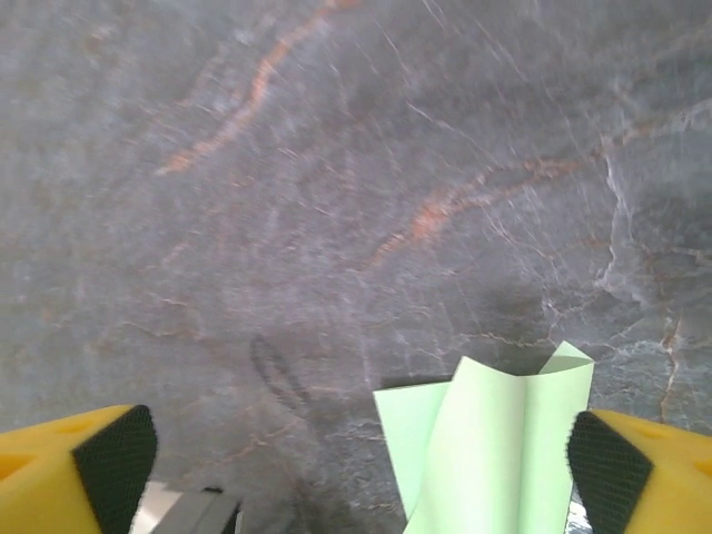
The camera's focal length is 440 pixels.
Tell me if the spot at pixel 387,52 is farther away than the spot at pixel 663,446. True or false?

true

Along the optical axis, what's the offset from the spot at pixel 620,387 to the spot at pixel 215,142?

10.3 cm

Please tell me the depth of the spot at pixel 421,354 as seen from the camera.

16.9 cm

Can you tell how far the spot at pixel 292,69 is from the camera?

19.9 cm

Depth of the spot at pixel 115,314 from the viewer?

30.9 cm

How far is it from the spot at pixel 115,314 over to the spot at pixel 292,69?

22.1 cm

